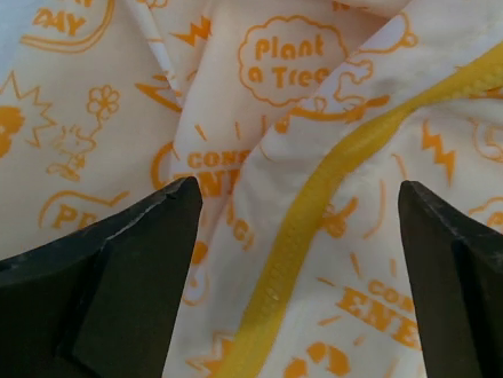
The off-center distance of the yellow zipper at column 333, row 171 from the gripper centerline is 1.2 centimetres to the right.
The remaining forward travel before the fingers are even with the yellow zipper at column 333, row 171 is 1.4 centimetres.
